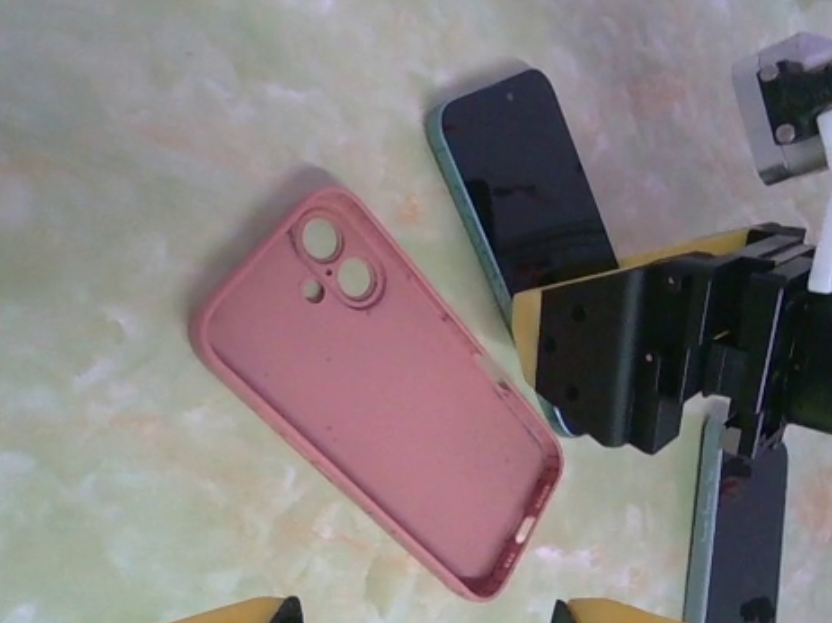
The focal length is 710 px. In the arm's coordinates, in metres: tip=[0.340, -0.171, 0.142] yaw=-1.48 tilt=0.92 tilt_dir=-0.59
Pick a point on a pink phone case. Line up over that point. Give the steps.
Pink phone case: pixel (376, 386)
Going straight down, the gripper lands at: (137, 528)
Error right in the picture ~ 0.075 m
Error up in the picture ~ 0.045 m
Picture right, in the arm's axes = (cos(yaw), sin(yaw)) = (cos(-1.48), sin(-1.48)) = (0.091, -0.996)
Picture up, in the arm's axes = (-sin(yaw), cos(yaw)) = (0.996, 0.091)
Move = error right * picture right + error up * picture up = 0.075 * (0.091, -0.996) + 0.045 * (0.996, 0.091) = (0.052, -0.071) m
Target = tip + move = (0.340, -0.171) + (0.052, -0.071) = (0.392, -0.242) m
Distance to move = sqrt(0.052**2 + (-0.071)**2) = 0.088 m
Lined up to begin with (within 0.02 m)? 0.088 >= 0.02, so no
